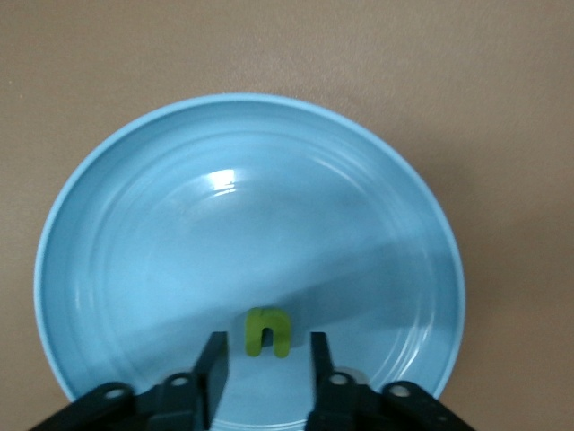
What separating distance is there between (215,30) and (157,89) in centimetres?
3.9

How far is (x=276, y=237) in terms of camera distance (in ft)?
0.560

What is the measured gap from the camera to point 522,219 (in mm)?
174

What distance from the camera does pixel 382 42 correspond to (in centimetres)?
16.0

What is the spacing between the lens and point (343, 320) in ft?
0.580

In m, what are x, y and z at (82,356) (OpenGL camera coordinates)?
(-0.104, -0.069, -0.173)

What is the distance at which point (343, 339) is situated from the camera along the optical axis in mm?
178

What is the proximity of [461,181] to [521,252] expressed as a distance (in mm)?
50

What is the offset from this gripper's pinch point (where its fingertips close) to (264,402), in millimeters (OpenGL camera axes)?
(-3, -36, -22)

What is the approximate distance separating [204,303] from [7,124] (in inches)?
5.22

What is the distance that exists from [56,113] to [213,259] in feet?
0.347

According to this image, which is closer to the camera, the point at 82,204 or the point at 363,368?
the point at 82,204

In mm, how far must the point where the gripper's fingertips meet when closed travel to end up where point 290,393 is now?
38

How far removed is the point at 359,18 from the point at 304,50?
1.13 inches

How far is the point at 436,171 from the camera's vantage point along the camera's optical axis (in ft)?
0.559

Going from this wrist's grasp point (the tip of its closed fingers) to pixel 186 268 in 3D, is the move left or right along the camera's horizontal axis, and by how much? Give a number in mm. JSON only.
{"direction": "left", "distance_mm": 42}

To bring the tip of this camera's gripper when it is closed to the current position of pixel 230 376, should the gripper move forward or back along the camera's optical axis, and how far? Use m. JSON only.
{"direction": "forward", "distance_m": 0.020}

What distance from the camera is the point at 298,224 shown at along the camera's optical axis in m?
0.170

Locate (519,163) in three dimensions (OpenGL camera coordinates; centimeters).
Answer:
(11.2, 2.7, -16.9)

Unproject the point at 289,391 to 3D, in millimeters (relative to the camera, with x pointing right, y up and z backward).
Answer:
(0, -91, -184)

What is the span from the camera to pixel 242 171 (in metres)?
0.165

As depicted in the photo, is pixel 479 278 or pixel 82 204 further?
pixel 479 278

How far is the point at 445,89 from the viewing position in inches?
6.43

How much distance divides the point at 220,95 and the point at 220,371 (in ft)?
0.376
